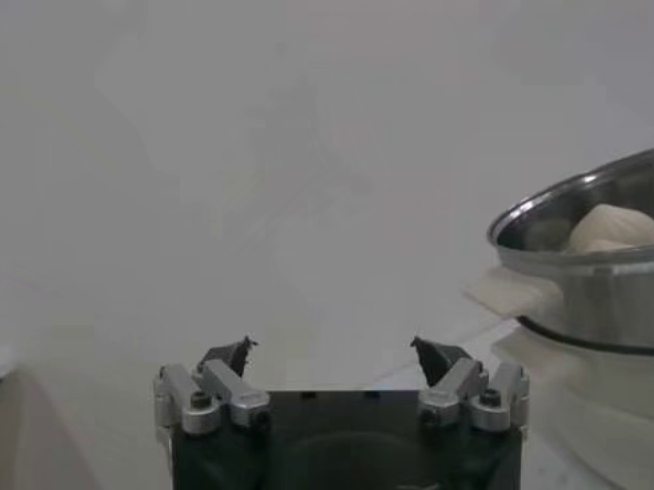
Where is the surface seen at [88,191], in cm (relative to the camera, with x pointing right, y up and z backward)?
(-33.1, 7.5, -59.3)

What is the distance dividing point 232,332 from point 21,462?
1.240 ft

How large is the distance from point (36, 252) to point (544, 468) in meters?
0.667

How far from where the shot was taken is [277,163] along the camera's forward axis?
24.93 inches

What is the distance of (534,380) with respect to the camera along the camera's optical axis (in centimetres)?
34.8

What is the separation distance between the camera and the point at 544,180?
0.697m

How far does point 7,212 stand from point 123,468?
422 mm

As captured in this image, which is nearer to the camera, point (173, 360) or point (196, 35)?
point (196, 35)

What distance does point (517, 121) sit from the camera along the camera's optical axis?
67.4 centimetres

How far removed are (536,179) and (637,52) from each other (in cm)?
23.8

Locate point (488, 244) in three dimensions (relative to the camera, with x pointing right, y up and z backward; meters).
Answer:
(0.255, 0.001, -0.705)

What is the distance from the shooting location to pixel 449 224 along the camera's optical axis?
2.258 feet

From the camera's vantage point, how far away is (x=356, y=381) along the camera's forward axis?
0.706 m

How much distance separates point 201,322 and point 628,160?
575 millimetres

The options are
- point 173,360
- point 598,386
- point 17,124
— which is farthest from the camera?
point 173,360

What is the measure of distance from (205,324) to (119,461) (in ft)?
0.857

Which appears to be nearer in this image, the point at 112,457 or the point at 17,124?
the point at 17,124

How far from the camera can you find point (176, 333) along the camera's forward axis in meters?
0.649

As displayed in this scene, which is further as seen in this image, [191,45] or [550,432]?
[191,45]

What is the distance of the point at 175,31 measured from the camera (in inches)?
22.86

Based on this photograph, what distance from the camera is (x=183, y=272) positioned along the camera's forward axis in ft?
2.085

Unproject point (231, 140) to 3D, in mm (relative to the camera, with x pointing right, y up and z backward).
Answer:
(-137, 148, -617)

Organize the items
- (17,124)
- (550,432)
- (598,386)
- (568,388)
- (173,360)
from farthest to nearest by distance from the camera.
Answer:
1. (173,360)
2. (17,124)
3. (550,432)
4. (568,388)
5. (598,386)
